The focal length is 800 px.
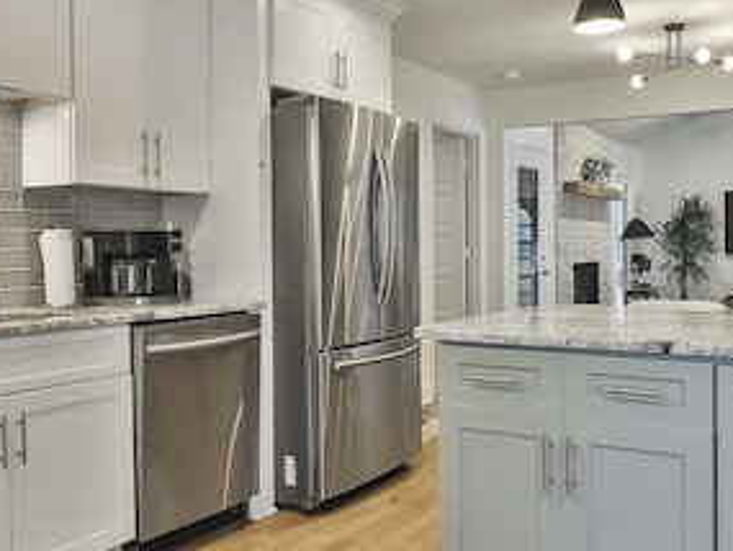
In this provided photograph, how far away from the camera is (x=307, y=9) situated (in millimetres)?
3650

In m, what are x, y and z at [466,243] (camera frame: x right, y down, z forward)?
(0.81, -0.26, 6.29)

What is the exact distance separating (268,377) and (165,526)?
740mm

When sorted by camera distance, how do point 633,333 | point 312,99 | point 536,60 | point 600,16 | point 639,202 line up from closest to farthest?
point 633,333 → point 600,16 → point 312,99 → point 536,60 → point 639,202

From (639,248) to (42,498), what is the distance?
836 centimetres

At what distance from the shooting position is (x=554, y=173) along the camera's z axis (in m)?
7.58

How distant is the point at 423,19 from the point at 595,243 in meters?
4.87

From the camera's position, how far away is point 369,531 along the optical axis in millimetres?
3296

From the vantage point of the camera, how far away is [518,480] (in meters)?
2.21

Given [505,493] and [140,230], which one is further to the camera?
[140,230]

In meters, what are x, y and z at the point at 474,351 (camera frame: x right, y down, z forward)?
(0.31, 0.22, 2.27)

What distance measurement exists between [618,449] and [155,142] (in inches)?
87.3

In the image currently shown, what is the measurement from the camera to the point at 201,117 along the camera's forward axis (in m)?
3.52

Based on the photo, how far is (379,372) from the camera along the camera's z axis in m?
3.75

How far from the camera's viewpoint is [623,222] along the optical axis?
30.9 ft

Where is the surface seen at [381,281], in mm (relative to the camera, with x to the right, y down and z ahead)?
(82, 28, 3736)

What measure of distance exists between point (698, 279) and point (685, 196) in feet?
3.24

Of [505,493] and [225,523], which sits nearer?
[505,493]

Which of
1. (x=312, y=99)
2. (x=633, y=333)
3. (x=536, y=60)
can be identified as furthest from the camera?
(x=536, y=60)

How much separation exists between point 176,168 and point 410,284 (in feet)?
4.20

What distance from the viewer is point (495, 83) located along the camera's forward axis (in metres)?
6.25

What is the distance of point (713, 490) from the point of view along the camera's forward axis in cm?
190

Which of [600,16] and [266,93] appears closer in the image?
[600,16]
